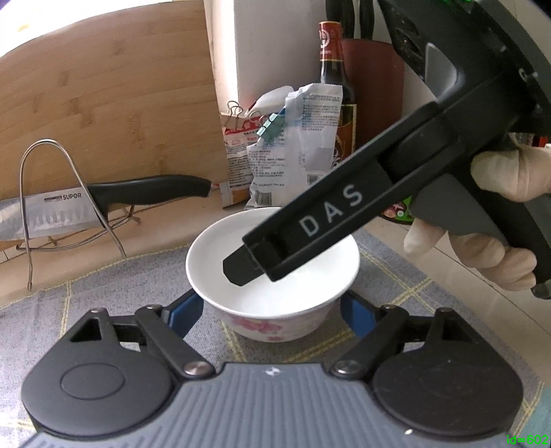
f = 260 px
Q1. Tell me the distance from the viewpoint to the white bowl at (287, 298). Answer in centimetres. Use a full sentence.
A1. The white bowl at (287, 298) is at a depth of 17.9 centimetres.

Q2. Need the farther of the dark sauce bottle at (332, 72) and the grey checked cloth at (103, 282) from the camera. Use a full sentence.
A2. When the dark sauce bottle at (332, 72) and the grey checked cloth at (103, 282) are compared by camera distance, the farther is the dark sauce bottle.

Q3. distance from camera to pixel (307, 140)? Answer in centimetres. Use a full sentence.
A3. In this image, the depth of pixel (307, 140) is roughly 29.3 centimetres.

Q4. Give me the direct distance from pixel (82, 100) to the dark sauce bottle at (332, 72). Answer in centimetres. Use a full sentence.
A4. In the real scene, pixel (82, 100) and the dark sauce bottle at (332, 72) are separated by 30.2 centimetres, point to point.

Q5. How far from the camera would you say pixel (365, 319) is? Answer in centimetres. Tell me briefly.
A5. The z-distance from the camera to pixel (365, 319) is 11.2 centimetres.

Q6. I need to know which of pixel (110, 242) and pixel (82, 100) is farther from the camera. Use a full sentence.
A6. Between pixel (110, 242) and pixel (82, 100), the one lying at greater depth is pixel (110, 242).

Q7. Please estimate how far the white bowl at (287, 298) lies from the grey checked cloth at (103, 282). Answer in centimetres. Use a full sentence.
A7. Between the white bowl at (287, 298) and the grey checked cloth at (103, 282), the distance is 18.3 centimetres.

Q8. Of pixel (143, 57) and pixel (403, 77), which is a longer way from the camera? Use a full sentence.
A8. Of pixel (143, 57) and pixel (403, 77), the more distant from the viewpoint is pixel (403, 77).

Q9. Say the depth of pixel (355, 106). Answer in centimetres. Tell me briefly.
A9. The distance between the lens and pixel (355, 106) is 30.2 centimetres.

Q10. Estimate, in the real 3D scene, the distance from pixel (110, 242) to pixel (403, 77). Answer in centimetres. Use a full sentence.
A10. The vector from pixel (110, 242) to pixel (403, 77) has a length of 47.9 centimetres.

